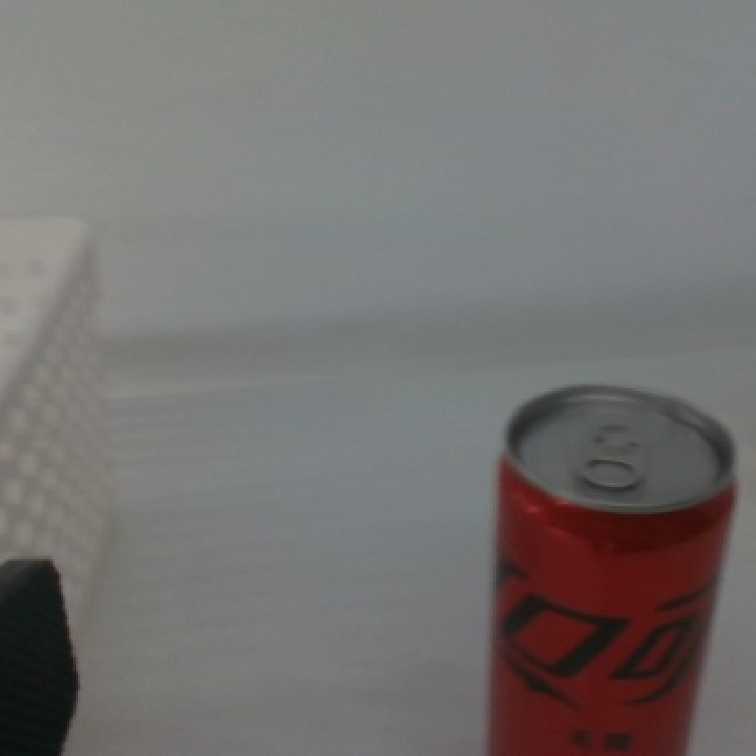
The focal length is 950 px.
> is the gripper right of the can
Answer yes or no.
no
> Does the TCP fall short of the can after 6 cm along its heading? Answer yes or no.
yes
